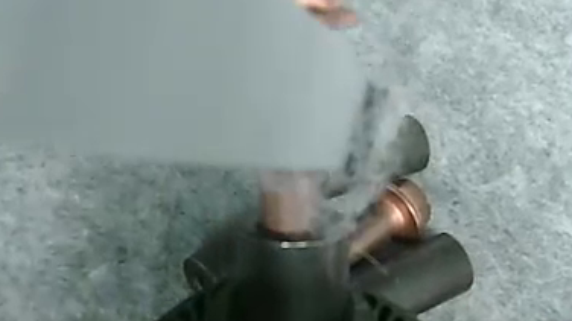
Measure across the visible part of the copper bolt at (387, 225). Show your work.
Actual size ≈ 1.2 cm
Endpoints: (373, 215), (408, 240)
Size in pixels = √((408 − 373)² + (240 − 215)²) = 43 px
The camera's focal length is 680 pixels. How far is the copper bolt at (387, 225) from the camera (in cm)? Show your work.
Depth = focal length × actual size / size in pixels = 680 × 1.2 / 43 = 19.0 cm
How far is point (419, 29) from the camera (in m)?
0.241
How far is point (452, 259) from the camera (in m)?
0.179
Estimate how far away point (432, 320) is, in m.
0.183
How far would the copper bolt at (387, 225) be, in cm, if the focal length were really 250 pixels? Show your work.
Depth = focal length × actual size / size in pixels = 250 × 1.2 / 43 = 7.0 cm
